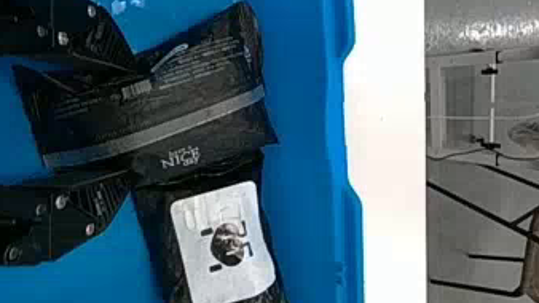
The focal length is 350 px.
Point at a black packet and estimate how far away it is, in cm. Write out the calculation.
Position in the image: (201, 219)
Edge pixels: (151, 253), (268, 232)
Apparent span = √((268 - 151)² + (253 - 232)²) = 119 px
Actual span ≈ 7.4 cm
Distance = focal length · actual span / apparent span = 350 · 7.4 / 119 = 21.8 cm
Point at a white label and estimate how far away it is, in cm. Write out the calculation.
Position in the image: (230, 270)
Edge pixels: (182, 256), (262, 237)
Apparent span = √((262 - 182)² + (256 - 237)²) = 82 px
Actual span ≈ 4.9 cm
Distance = focal length · actual span / apparent span = 350 · 4.9 / 82 = 20.9 cm
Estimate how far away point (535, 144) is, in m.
1.096
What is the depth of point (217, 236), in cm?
20.1
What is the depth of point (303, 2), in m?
0.192
